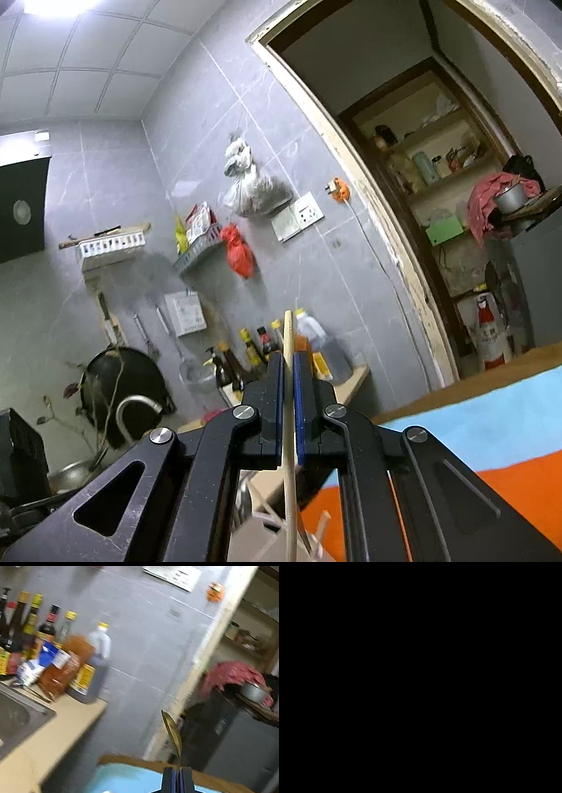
Between the surface at (230, 579) and the surface at (276, 676), the object deeper in the scene is the surface at (276, 676).
The distance from the camera to the surface at (180, 624) is 28.8 in.
The depth of the surface at (249, 767) exceeds that of the surface at (96, 688) by 17.0 in.
Seen from the camera, the surface at (200, 586) lies at a depth of 27.5 in.
The range from the camera to the surface at (203, 624) is 28.5 in.
